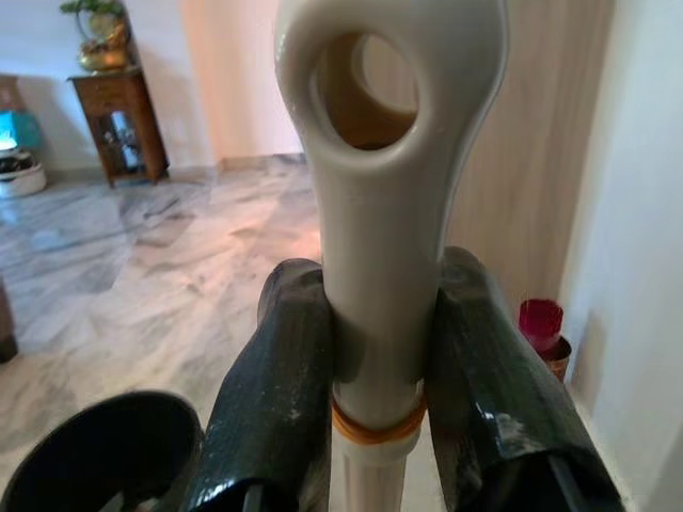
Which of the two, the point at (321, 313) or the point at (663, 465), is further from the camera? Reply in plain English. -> Comparing the point at (663, 465) and the point at (321, 313), the more distant object is the point at (663, 465).
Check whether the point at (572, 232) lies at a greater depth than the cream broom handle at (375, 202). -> yes
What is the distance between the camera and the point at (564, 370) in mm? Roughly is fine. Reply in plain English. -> Measured from the camera, the point at (564, 370) is 873 mm away.
